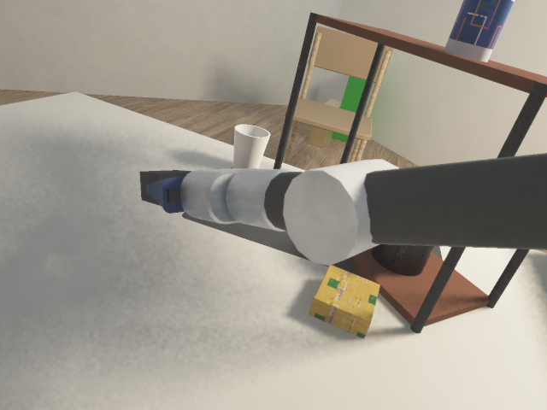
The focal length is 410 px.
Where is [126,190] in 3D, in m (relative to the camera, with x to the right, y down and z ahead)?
(-0.240, -0.023, 0.664)

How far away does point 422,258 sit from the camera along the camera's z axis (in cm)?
59.0

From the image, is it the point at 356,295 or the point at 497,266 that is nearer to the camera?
the point at 356,295

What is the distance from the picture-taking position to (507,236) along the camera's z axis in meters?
0.211

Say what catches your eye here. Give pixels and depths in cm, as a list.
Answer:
- box (345,301): 49.5 cm
- cup (249,146): 78.1 cm

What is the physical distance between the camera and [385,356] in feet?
1.530

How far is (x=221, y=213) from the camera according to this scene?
382 millimetres

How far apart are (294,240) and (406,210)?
0.287 ft

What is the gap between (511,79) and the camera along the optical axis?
1.303ft

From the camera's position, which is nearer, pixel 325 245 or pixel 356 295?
pixel 325 245

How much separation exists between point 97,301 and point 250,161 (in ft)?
1.408

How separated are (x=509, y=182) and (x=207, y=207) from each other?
0.816ft

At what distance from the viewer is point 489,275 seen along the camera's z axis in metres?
0.680

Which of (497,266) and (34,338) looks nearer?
(34,338)

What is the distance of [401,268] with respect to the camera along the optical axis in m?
0.596

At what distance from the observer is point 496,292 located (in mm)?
585

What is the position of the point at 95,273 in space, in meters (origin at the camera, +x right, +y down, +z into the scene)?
(-0.211, 0.081, 0.483)

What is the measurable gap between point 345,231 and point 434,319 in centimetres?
34.4
